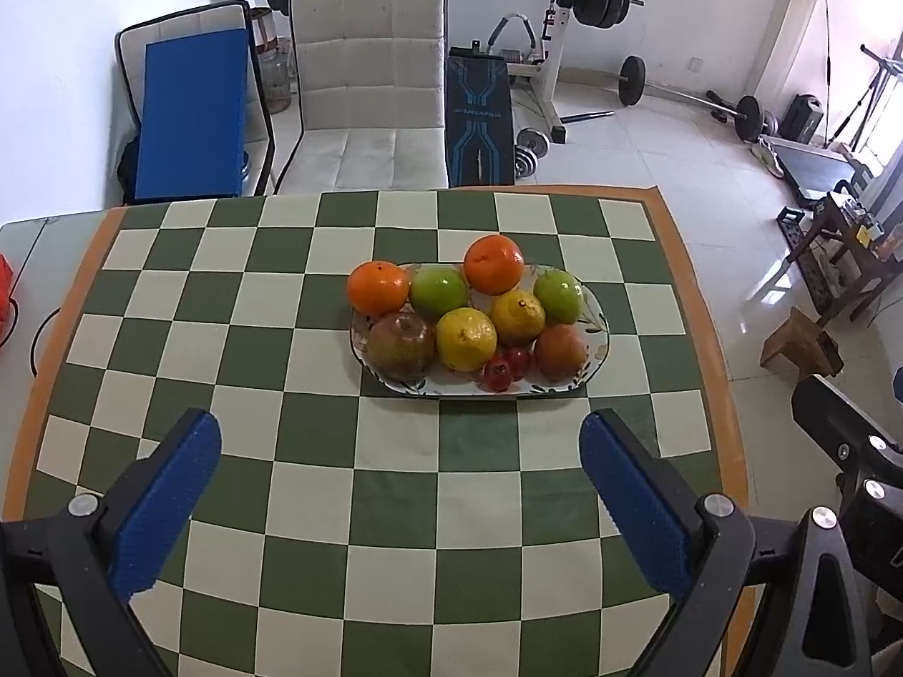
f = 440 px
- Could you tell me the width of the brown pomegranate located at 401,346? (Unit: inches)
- About 2.6 in
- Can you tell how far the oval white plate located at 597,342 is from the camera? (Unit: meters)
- About 0.437 m
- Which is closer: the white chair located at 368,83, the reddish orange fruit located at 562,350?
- The reddish orange fruit
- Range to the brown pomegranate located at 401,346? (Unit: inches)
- About 15.6 in
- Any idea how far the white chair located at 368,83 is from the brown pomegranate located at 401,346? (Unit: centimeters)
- About 90.9 cm
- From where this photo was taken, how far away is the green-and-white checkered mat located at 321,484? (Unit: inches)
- About 15.0 in
